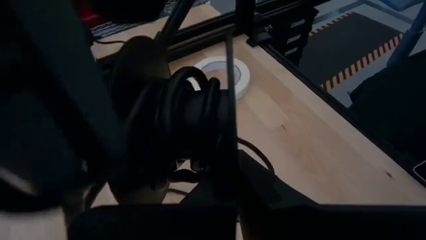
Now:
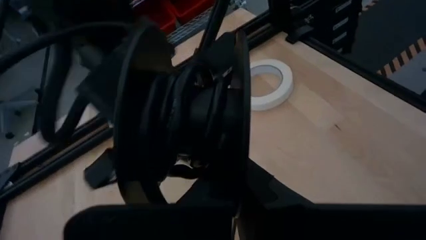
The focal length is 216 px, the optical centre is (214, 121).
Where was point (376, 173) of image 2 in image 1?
[311, 171]
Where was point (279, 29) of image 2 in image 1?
[241, 31]
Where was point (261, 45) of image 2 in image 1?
[223, 43]
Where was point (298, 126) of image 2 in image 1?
[250, 123]
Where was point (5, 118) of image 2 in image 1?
out of view
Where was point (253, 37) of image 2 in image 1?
[217, 33]
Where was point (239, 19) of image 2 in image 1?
[205, 13]
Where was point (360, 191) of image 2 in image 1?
[297, 186]
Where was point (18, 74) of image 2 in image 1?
out of view
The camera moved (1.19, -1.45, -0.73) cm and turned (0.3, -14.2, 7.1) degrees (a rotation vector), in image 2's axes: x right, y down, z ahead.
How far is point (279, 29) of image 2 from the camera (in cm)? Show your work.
In image 1: (241, 31)
Lens distortion: small
With the camera's turn undone = (241, 31) rotated by (-0.3, 14.2, -7.1) degrees = (286, 21)
Disparity in y = 21 - 29 = -8 px, too small to triangulate
Estimated depth ~ 47.7 cm
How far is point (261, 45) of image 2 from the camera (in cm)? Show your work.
In image 1: (223, 43)
Lens distortion: small
With the camera's turn undone = (223, 43) rotated by (-0.3, 14.2, -7.1) degrees = (268, 38)
Disparity in x = 268 - 261 = 7 px, too small to triangulate
Estimated depth ~ 47.7 cm
